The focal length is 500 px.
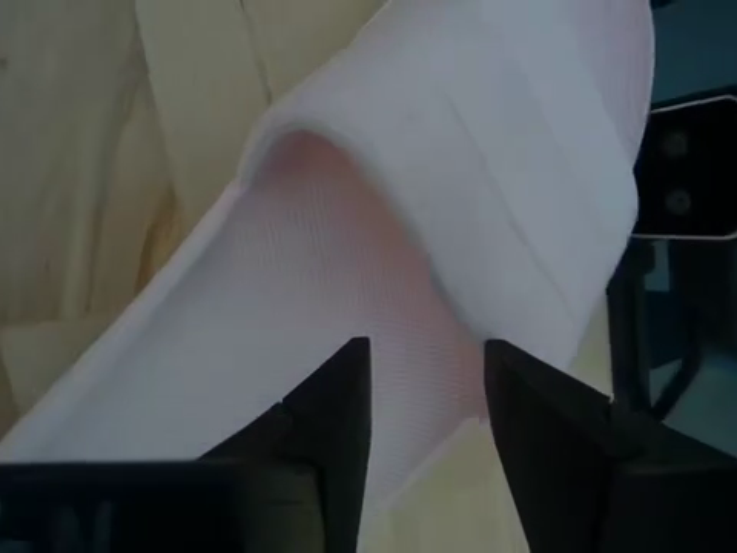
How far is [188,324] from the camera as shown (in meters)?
0.12

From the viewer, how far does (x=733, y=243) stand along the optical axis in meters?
0.15

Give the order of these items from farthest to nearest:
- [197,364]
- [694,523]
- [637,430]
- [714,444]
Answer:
[714,444] → [197,364] → [637,430] → [694,523]

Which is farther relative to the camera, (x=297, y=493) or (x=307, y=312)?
(x=307, y=312)

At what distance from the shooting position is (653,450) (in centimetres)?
5.9

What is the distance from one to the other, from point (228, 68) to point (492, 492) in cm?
16.6

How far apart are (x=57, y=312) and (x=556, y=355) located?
0.12m

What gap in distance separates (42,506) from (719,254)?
0.19 meters

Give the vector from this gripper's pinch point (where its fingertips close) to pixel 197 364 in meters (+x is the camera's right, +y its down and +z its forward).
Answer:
(-0.055, 0.001, 0.012)

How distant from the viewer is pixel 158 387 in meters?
0.12

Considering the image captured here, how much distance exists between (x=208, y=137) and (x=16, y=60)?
44 millimetres

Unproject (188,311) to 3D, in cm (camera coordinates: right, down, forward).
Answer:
(-4.3, 0.8, 12.0)

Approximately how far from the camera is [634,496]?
0.05 meters

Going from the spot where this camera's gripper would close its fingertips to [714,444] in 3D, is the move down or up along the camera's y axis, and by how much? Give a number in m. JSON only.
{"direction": "down", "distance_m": 0.051}

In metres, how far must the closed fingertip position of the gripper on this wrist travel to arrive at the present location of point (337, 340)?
0.03

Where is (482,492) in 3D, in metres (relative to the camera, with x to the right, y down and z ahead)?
(0.042, 0.079, 0.179)

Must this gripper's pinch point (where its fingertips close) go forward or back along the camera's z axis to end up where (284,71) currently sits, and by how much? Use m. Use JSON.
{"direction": "forward", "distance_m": 0.031}

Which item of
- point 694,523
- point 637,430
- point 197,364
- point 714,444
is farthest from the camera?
point 714,444

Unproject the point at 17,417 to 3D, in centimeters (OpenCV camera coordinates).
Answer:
(-8.5, 3.4, 12.2)

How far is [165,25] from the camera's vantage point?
12.8 cm

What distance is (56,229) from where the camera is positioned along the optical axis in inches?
4.82

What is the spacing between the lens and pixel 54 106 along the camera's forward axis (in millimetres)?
120

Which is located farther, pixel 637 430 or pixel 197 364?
pixel 197 364

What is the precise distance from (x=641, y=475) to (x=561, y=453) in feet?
0.06

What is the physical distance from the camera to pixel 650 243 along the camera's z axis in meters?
0.17

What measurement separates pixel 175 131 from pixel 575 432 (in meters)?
0.12
